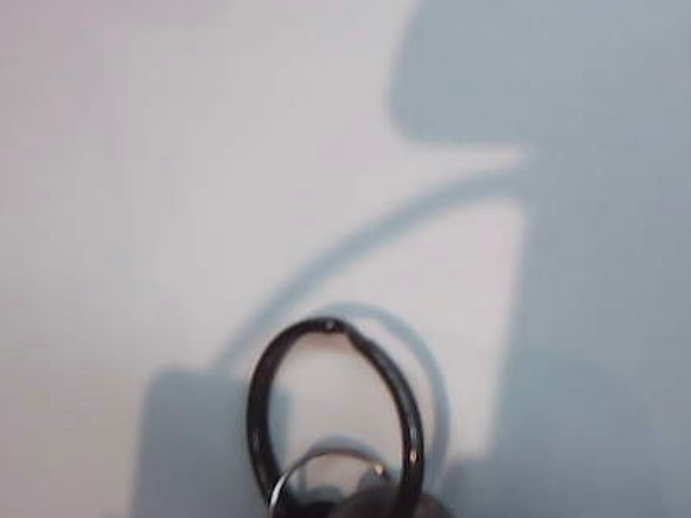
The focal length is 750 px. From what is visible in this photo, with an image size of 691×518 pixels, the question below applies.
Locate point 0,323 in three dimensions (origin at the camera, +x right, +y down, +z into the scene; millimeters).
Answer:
(-70, 13, 154)

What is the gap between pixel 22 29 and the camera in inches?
5.94

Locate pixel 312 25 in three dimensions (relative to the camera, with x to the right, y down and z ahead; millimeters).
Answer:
(-5, -38, 124)

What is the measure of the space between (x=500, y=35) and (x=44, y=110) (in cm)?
8.9

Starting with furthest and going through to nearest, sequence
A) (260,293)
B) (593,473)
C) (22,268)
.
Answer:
1. (22,268)
2. (260,293)
3. (593,473)

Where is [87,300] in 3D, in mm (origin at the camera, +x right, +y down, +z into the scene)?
(-49, 8, 145)

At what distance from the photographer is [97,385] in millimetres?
144

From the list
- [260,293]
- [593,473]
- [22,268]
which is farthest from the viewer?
[22,268]

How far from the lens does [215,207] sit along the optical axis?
132 millimetres

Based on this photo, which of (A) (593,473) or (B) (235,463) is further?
(B) (235,463)

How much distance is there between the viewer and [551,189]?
108mm

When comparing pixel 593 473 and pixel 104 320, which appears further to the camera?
pixel 104 320

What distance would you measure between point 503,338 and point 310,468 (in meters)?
0.04

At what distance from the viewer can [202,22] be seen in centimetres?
13.3

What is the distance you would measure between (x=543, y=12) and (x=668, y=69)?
0.02 metres

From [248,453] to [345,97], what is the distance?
0.200 ft

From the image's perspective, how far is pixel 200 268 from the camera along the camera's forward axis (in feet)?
0.44

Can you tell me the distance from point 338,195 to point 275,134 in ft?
0.05

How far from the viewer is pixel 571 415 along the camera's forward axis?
10.7cm

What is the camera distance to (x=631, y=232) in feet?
0.34

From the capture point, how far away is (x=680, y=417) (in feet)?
0.33

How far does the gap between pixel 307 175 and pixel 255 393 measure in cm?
3.8
